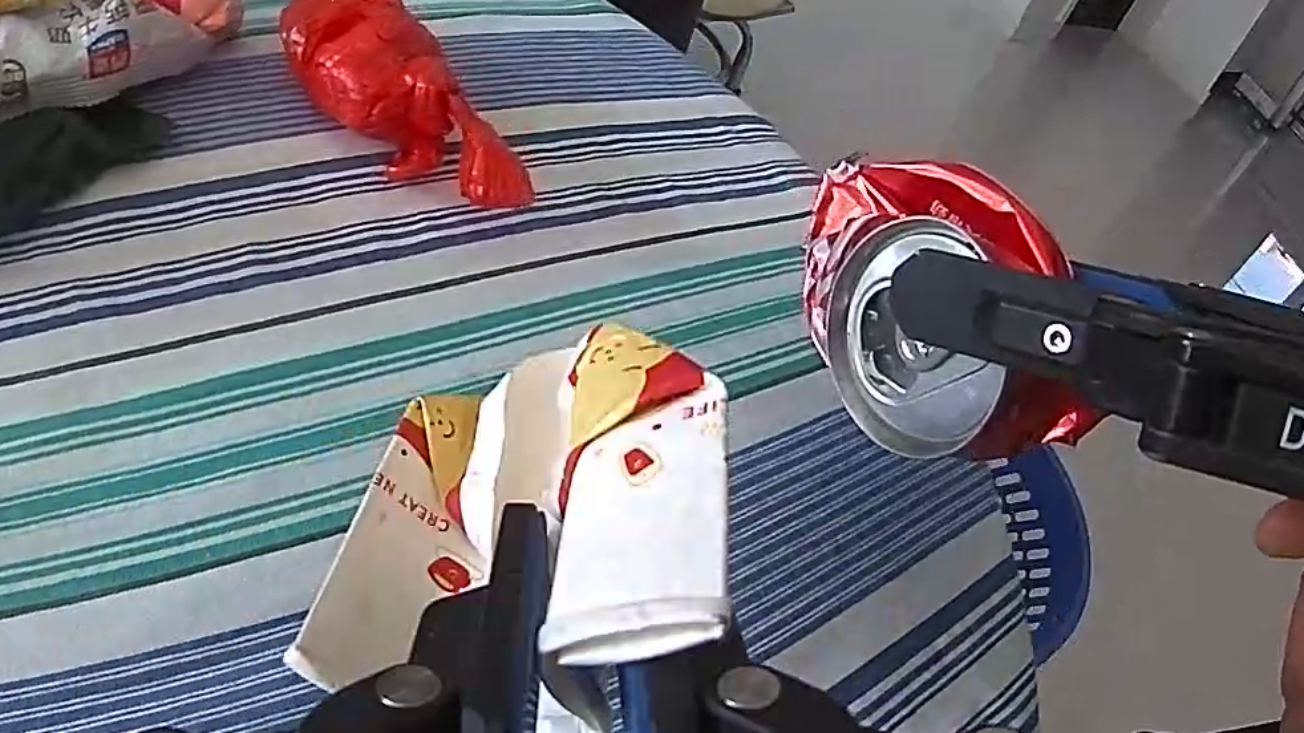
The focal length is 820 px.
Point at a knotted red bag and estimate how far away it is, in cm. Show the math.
Pixel: (376, 71)
Opposite edges: (358, 134), (452, 71)
Size in pixels = √((452 − 358)² + (134 − 71)²) = 113 px
Physical size ≈ 3.5 cm
Distance from the camera = focal length × physical size ÷ size in pixels = 820 × 3.5 ÷ 113 = 25.4 cm
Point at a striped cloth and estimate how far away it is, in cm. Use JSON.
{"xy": [57, 588], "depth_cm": 14.2}
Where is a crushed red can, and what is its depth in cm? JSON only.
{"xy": [967, 210], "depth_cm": 17.5}
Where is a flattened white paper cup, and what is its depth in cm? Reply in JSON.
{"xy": [615, 482], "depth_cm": 10.7}
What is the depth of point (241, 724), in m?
0.137
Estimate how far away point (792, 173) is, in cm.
31.8
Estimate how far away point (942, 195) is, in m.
0.178
